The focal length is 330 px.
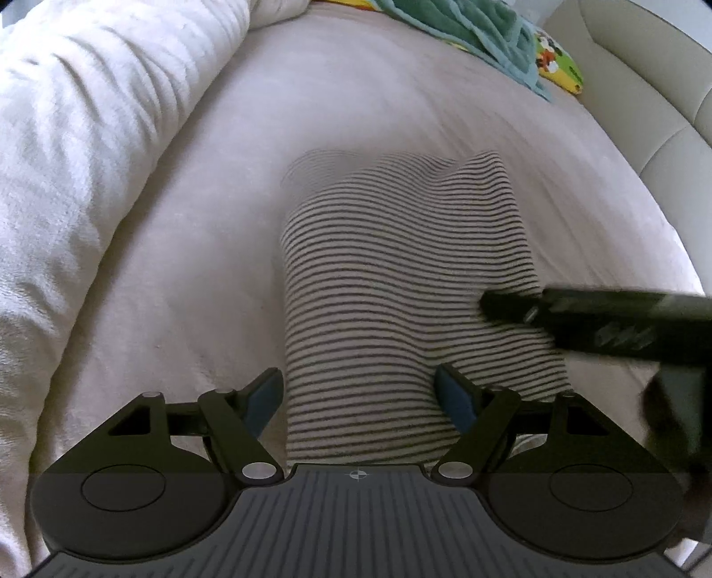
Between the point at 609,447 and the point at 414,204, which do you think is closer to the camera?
the point at 609,447

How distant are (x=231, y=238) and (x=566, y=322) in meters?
0.198

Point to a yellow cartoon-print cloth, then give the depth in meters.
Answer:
[558, 62], 0.760 meters

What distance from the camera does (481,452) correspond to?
0.066 m

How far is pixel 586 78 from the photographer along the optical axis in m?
0.804

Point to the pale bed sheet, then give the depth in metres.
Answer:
(187, 276), 0.186 metres

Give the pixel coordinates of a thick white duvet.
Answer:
(89, 133)

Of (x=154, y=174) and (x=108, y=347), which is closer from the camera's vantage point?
(x=108, y=347)

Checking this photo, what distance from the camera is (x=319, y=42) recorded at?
424mm

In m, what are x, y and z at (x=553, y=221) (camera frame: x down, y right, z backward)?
(-0.090, 0.234, -0.340)

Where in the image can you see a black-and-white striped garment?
(392, 284)

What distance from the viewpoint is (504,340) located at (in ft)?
0.499

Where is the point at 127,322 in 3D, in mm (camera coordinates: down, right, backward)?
(15, -132, -160)

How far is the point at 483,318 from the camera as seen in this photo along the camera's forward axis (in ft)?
0.522

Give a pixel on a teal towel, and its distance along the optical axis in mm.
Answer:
[467, 26], 603 mm

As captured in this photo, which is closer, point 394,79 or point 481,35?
point 394,79

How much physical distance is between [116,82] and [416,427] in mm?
250

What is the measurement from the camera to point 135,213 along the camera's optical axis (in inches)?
7.64

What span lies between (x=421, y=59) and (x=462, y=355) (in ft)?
1.924

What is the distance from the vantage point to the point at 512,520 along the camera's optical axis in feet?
0.146

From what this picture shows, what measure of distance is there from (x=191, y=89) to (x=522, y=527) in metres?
0.306

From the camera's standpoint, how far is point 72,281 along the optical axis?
117mm

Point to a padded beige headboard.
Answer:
[658, 89]
